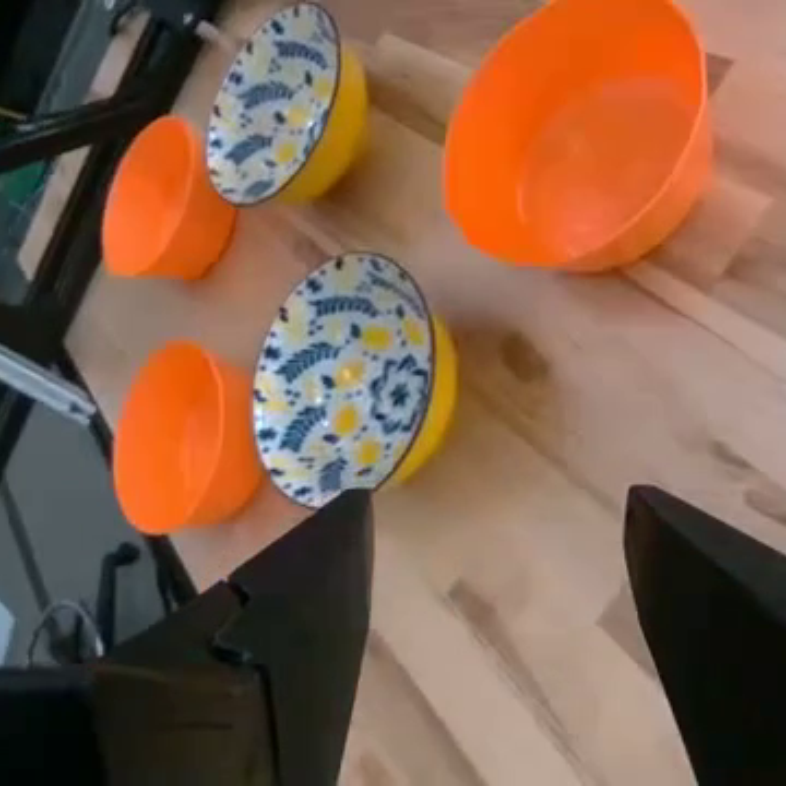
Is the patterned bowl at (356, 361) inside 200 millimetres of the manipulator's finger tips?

no

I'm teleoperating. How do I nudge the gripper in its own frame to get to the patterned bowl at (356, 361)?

57 millimetres to the left, 62 millimetres down, 267 millimetres forward

